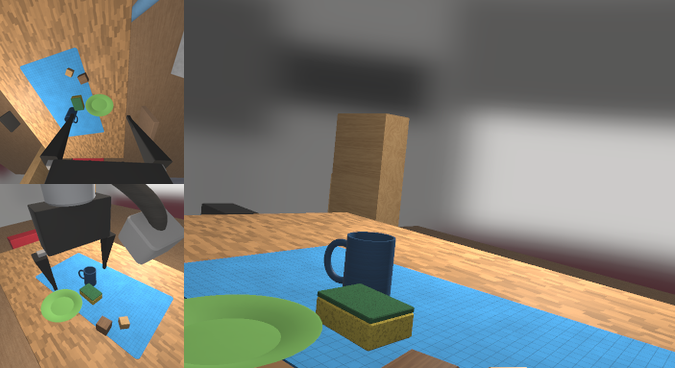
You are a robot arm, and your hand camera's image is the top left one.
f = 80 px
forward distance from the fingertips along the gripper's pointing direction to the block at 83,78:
0.28m.
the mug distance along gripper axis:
0.26m.
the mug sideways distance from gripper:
Left: 0.18m.
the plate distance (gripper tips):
0.39m.
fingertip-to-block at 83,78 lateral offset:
Left: 0.07m.
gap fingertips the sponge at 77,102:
0.36m.
